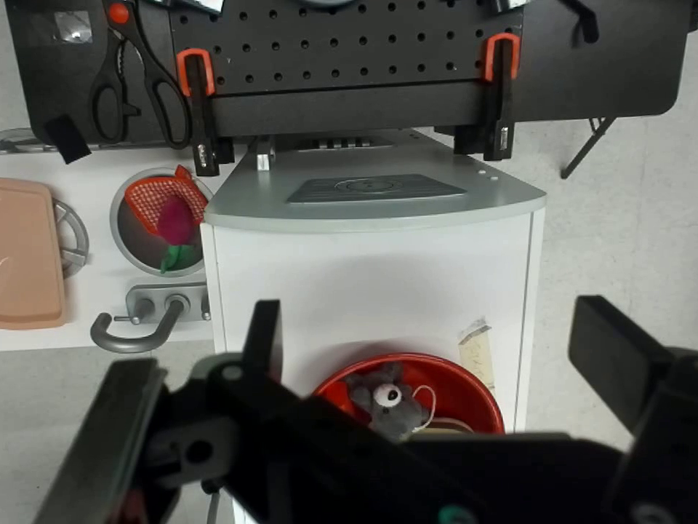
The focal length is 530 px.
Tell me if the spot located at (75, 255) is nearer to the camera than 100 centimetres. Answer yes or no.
yes
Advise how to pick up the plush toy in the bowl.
Grip its soft body gently and lift it straight up, clear of the bowl's rim.
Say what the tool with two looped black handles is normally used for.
cutting things
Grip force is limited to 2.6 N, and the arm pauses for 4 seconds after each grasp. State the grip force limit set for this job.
2.6 N
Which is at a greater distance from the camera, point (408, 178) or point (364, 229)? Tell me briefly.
Point (408, 178), it's more distant.
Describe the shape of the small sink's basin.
round
